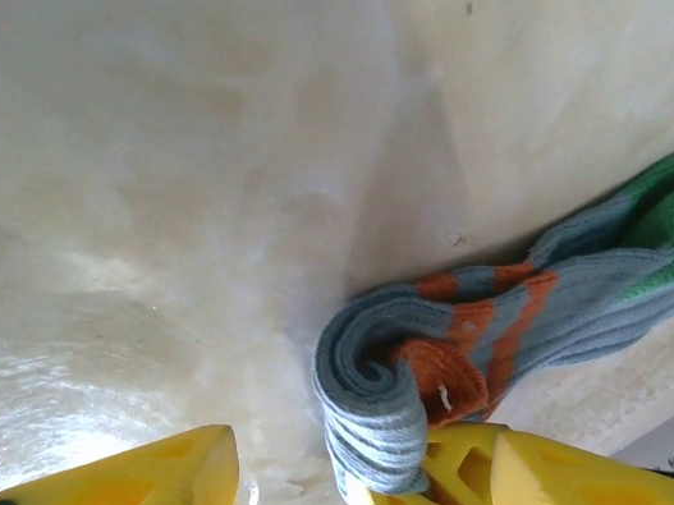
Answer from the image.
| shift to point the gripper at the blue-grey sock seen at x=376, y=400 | 0.2cm right / 0.1cm up |
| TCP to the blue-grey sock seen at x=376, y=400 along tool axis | 1.4cm |
